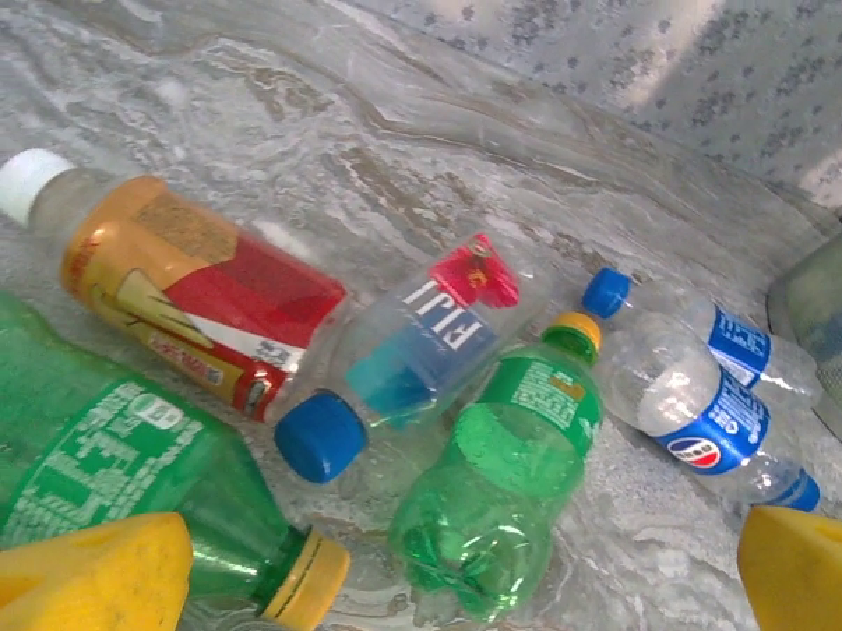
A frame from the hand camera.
Q1. In a frame centered on the orange-red bottle near (196,300) with image x pointing right, is the x coordinate of the Fiji bottle near (405,356) negative or positive?
A1. Positive

Q2. Suppose an object were set at the exact midpoint of the Fiji bottle near (405,356) and the orange-red bottle near (196,300). Would it show up right of the Fiji bottle near (405,356) in the image?
A2. No

